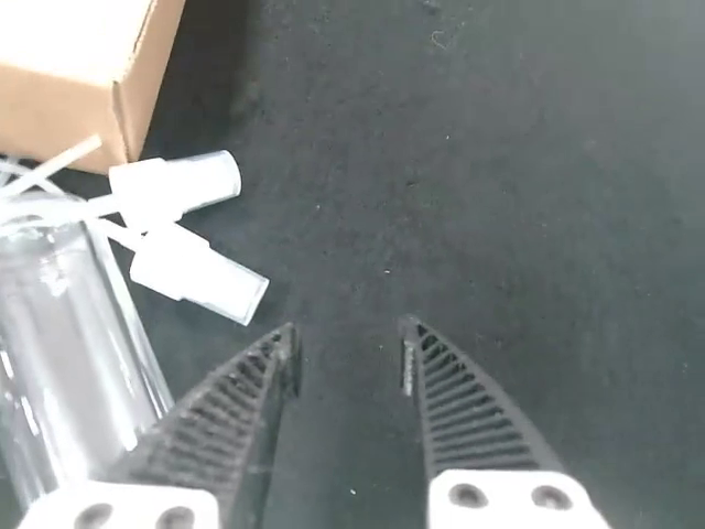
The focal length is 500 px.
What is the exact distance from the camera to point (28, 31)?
138 mm

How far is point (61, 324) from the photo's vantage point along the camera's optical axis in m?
0.162

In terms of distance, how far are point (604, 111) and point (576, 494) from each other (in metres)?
0.256

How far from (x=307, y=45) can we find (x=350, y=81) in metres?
0.026

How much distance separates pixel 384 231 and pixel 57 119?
12.5 centimetres

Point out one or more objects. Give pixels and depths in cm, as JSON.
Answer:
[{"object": "bottle", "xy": [67, 353], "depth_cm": 16.0}]

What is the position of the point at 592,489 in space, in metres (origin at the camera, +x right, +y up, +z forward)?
(0.099, -0.093, 0.202)

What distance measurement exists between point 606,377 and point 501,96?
0.146m

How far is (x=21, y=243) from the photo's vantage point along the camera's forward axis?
164 millimetres

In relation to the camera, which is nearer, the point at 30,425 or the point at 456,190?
the point at 30,425

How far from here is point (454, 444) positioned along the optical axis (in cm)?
9.1

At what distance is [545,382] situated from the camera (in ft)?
0.696

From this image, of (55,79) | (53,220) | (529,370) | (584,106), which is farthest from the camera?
(584,106)

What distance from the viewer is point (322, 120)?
225mm

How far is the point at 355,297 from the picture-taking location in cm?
20.2

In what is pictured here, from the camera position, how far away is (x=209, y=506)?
0.243ft

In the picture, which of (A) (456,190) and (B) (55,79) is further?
(A) (456,190)

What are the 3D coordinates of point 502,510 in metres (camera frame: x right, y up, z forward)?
(0.023, -0.037, 0.074)
